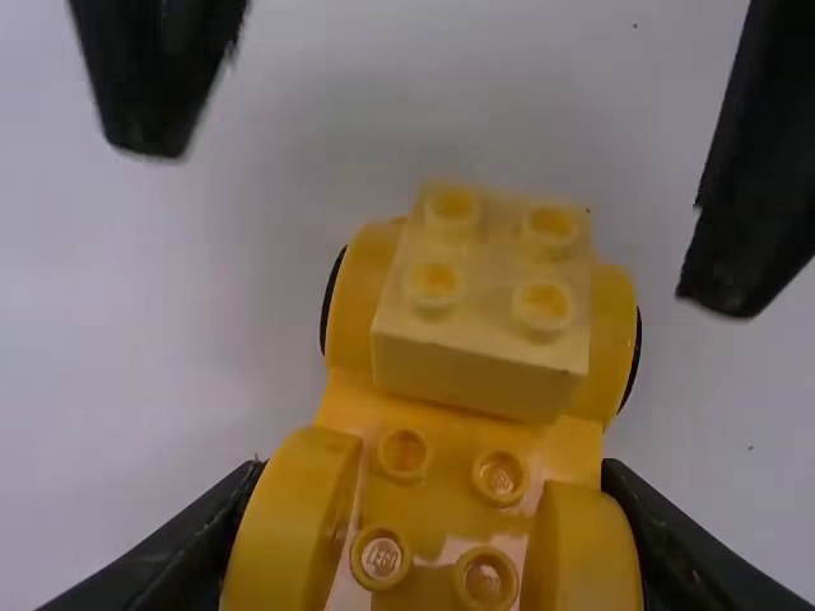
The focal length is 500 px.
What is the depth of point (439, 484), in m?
0.079
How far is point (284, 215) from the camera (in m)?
0.138
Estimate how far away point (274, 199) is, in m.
0.141
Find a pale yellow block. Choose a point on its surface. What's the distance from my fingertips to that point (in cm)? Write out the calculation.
Where the fingertips would meet: pixel (421, 490), depth: about 9.5 cm
Pale yellow block: pixel (484, 306), depth: about 7.4 cm
Forward = object depth - fingertip depth = 7.4 - 9.5 = -2.1 cm
Right of the fingertips: about 0.9 cm
Down from the fingertips: about -3.5 cm
Straight-line distance = sqrt(forward^2 + right^2 + down^2) = sqrt((-2.1)^2 + 0.9^2 + (-3.5)^2) = 4.2 cm
